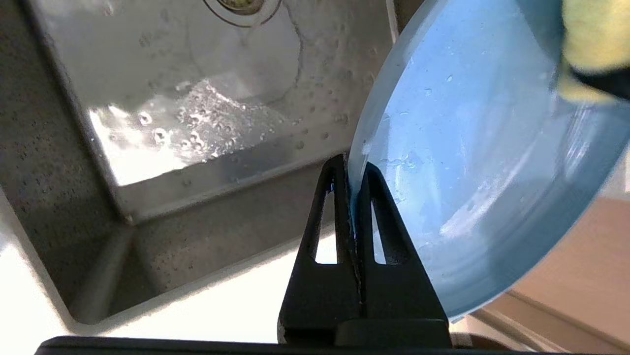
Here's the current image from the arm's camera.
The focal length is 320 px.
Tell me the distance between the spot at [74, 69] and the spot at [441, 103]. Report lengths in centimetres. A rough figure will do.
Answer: Straight line: 38 cm.
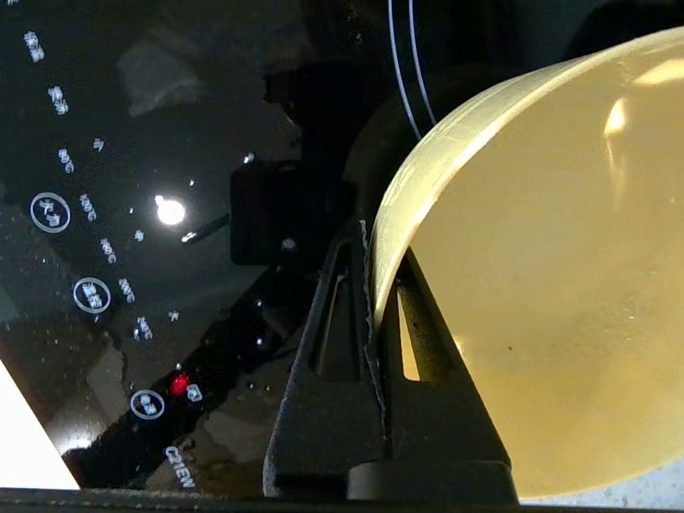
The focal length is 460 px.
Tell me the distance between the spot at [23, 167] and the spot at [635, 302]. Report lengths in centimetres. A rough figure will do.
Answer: Straight line: 22 cm.
